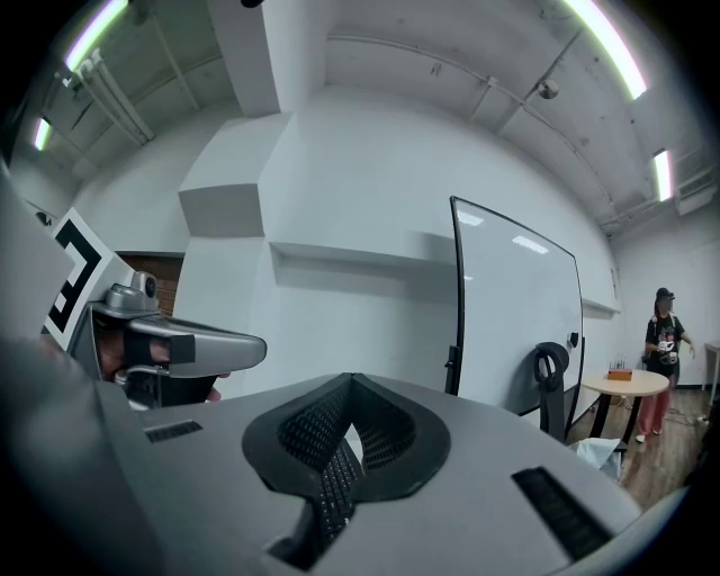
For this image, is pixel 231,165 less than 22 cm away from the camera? Nope.
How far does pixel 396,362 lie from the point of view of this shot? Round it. 74 cm.
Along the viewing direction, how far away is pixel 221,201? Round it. 50 cm.
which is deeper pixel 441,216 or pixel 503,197 Pixel 503,197.
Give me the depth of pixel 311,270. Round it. 77 cm.
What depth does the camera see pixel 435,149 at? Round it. 87 cm.
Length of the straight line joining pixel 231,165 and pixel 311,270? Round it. 56 cm.
